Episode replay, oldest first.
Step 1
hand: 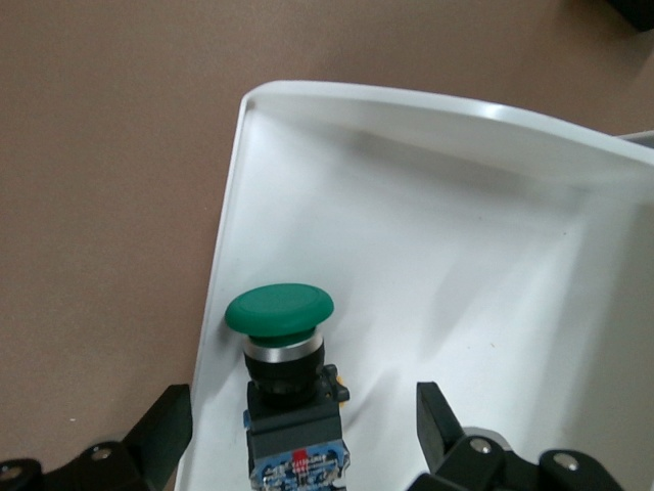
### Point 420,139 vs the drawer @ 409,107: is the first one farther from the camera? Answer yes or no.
yes

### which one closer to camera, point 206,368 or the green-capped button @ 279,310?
the green-capped button @ 279,310

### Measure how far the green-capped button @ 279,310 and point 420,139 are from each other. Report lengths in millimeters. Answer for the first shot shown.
approximately 85 mm

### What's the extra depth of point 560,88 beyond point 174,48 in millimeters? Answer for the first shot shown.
approximately 57 mm

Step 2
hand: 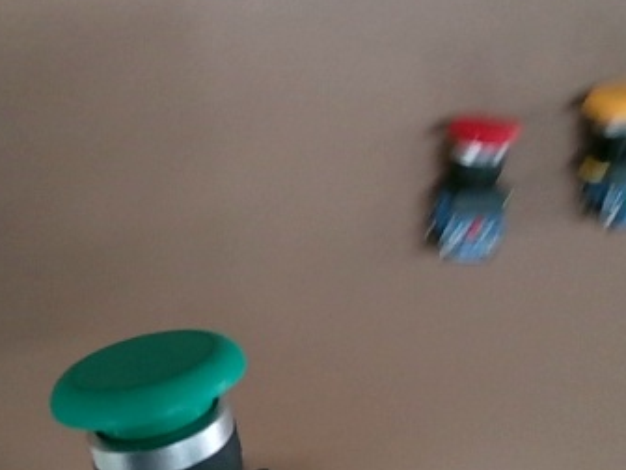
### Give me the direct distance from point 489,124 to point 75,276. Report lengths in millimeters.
approximately 249 mm

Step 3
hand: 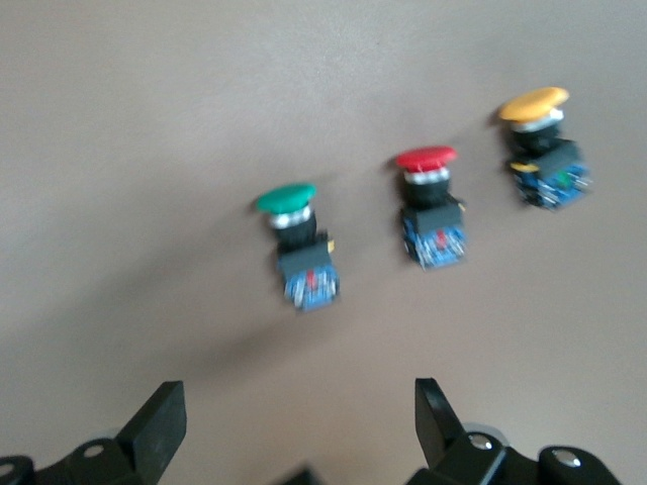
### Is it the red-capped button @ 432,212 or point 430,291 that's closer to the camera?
the red-capped button @ 432,212

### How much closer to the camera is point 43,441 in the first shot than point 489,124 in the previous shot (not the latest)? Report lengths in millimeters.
182 mm

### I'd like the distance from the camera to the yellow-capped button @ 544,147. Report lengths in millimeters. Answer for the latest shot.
approximately 262 mm

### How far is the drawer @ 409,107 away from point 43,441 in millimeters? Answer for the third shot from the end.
approximately 272 mm

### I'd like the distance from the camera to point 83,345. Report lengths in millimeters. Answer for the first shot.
approximately 226 mm

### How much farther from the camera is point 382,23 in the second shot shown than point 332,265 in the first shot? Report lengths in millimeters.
226 mm

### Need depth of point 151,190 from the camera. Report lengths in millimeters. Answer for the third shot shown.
approximately 246 mm

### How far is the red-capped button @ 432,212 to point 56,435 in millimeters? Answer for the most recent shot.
approximately 305 mm

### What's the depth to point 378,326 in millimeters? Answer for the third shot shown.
approximately 300 mm

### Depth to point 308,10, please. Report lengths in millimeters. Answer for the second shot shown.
approximately 387 mm

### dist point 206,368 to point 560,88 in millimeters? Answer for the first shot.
approximately 283 mm

